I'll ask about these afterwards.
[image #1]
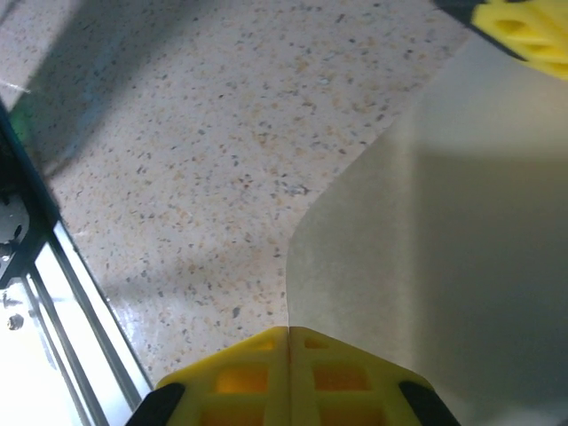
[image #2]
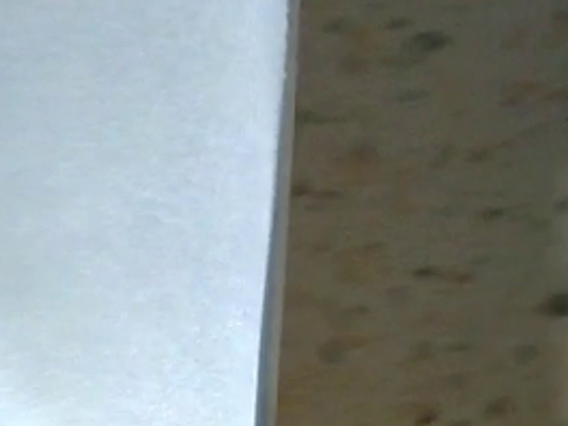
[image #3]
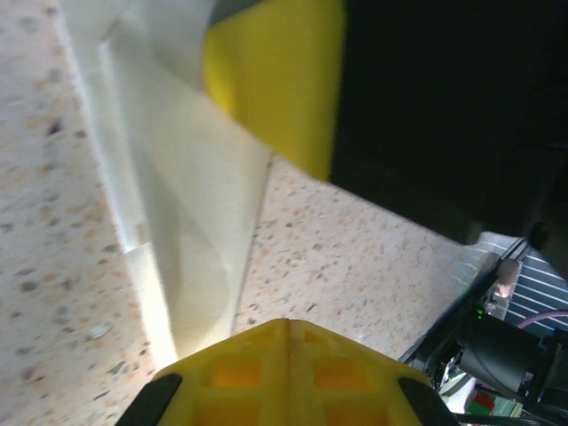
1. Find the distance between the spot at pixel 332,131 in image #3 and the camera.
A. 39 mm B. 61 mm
B
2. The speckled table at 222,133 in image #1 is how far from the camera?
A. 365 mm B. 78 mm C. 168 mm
C
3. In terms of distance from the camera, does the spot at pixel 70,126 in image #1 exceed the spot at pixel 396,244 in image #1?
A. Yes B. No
A
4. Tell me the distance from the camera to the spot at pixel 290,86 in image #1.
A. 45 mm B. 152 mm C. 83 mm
B
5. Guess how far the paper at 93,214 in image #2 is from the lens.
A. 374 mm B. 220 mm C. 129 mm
C
